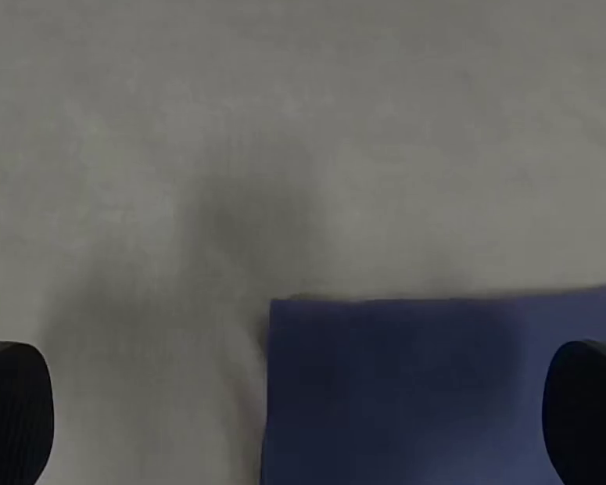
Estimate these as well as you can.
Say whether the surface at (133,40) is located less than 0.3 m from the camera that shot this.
yep
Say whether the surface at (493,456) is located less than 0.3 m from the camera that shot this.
yep
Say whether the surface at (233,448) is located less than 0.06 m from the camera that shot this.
nope
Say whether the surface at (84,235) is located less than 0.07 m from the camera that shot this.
nope
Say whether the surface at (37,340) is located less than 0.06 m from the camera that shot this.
nope
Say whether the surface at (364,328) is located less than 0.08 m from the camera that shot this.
nope
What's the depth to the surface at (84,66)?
about 0.214 m
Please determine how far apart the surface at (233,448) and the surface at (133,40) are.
about 0.217 m
